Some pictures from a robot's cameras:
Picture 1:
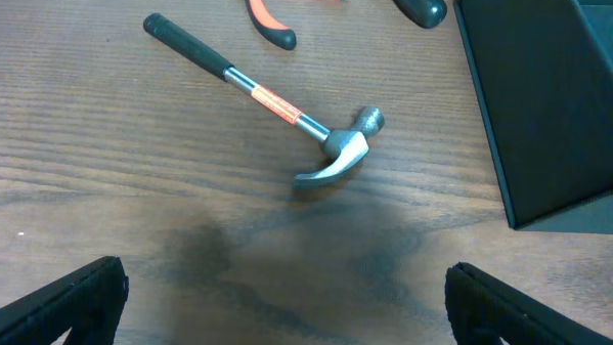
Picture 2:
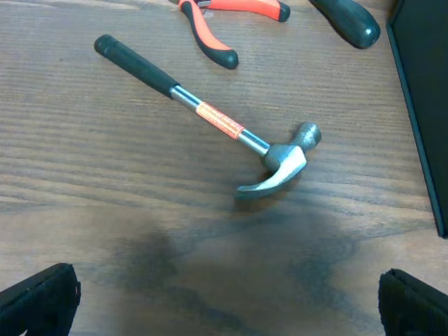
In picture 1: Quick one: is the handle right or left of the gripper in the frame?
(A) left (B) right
A
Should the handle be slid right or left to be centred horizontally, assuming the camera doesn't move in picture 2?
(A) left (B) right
B
